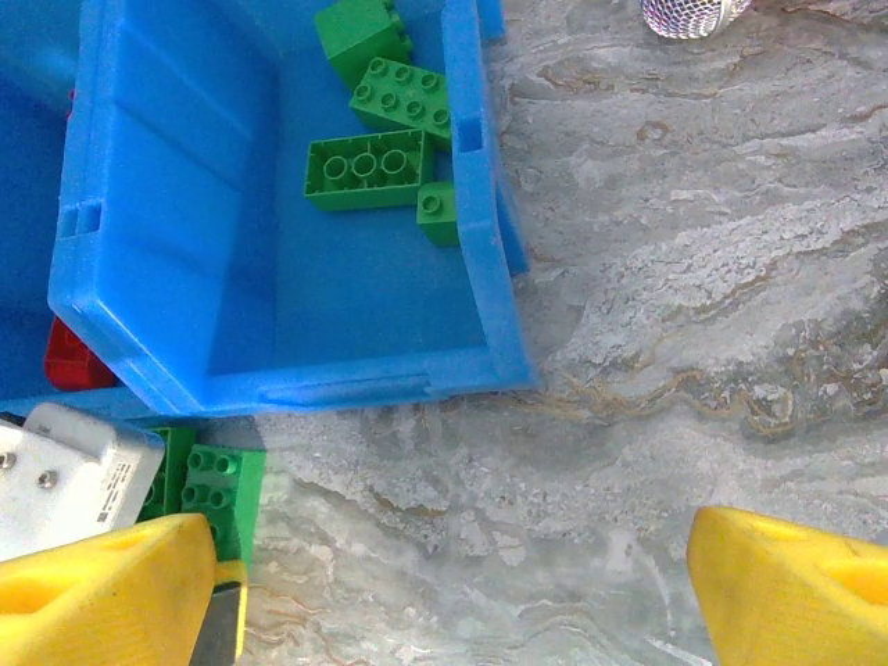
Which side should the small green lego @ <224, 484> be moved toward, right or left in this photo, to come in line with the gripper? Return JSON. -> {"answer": "right"}
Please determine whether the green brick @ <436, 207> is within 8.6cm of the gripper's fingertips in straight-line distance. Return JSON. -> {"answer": false}
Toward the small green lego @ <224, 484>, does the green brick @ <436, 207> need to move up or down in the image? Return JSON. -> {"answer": "down"}
